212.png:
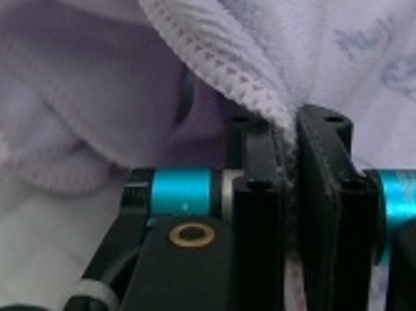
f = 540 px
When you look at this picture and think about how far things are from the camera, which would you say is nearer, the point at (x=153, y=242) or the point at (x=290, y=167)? The point at (x=153, y=242)
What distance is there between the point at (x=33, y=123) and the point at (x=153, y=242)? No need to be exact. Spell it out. Nine centimetres
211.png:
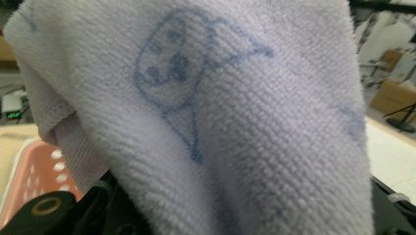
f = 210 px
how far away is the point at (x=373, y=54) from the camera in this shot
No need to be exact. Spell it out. Three hundred sixty-three centimetres
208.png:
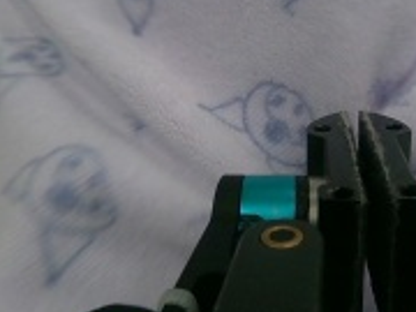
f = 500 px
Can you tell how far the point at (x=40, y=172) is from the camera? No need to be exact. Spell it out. Eighteen centimetres
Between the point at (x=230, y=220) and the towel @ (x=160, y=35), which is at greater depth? The towel @ (x=160, y=35)
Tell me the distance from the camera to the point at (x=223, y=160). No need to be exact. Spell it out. Sixteen centimetres
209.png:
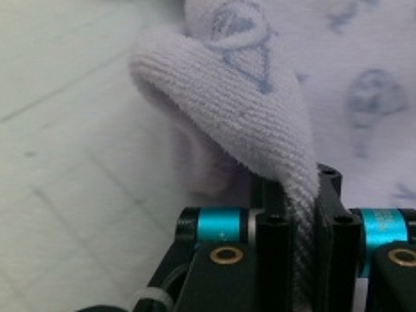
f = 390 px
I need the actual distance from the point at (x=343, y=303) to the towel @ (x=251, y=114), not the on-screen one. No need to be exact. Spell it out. Five centimetres
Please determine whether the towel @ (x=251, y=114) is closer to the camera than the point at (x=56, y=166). Yes
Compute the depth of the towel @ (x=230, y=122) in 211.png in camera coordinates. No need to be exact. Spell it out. Five centimetres
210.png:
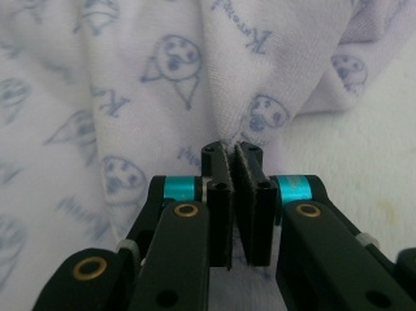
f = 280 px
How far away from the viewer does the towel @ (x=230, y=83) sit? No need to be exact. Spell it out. Ten centimetres
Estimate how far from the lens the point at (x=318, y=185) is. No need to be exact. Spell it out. Eight centimetres
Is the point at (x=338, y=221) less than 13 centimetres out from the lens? Yes
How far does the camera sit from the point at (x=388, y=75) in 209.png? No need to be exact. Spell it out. Fifteen centimetres
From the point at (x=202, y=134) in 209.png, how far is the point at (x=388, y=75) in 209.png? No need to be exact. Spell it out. Nine centimetres
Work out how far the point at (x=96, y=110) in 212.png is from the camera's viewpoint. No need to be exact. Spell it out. Fifteen centimetres
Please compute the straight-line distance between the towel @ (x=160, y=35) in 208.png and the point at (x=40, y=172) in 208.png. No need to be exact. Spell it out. Six centimetres
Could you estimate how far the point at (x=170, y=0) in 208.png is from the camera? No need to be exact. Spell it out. Eighteen centimetres
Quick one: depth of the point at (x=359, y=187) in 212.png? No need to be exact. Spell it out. Eight centimetres
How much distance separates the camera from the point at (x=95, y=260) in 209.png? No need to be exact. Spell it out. Eleven centimetres
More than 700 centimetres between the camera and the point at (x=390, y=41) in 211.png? No
